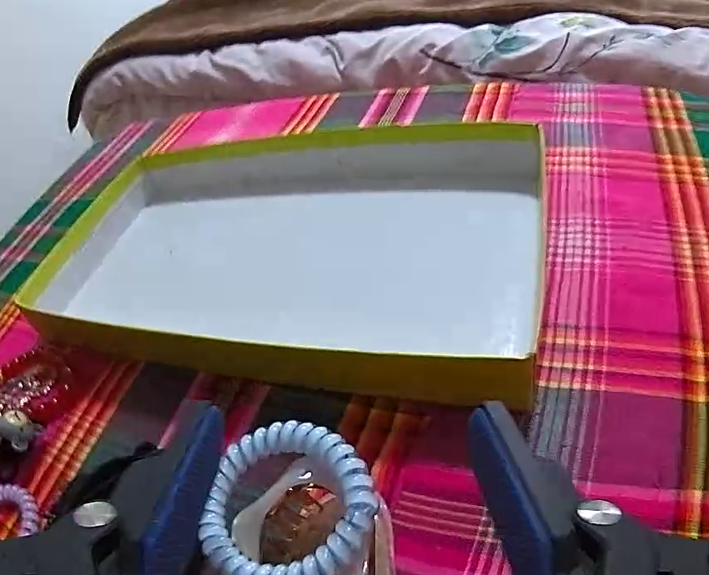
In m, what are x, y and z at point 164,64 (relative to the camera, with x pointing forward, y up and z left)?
(0.754, 0.370, 0.313)

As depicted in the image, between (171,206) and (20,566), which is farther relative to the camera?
(171,206)

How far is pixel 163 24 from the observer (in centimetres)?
82.5

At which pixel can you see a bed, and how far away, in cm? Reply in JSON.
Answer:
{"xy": [555, 0], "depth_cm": 61.0}

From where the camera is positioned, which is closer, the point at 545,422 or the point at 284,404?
the point at 545,422

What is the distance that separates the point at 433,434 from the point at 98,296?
224 mm

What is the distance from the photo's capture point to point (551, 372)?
0.187 m

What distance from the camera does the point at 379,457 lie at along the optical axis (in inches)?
7.12

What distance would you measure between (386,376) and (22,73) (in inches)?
63.37

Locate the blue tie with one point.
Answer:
(288,508)

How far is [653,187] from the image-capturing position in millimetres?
243

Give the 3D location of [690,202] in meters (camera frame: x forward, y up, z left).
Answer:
(0.228, 0.045, -0.179)

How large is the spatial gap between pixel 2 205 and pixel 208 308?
1.410m

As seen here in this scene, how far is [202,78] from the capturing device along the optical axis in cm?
73.0

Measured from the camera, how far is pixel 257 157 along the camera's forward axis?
0.318 meters

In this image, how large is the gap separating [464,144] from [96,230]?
0.243m

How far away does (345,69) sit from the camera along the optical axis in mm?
647

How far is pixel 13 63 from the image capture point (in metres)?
1.185

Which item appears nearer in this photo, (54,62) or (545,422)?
(545,422)
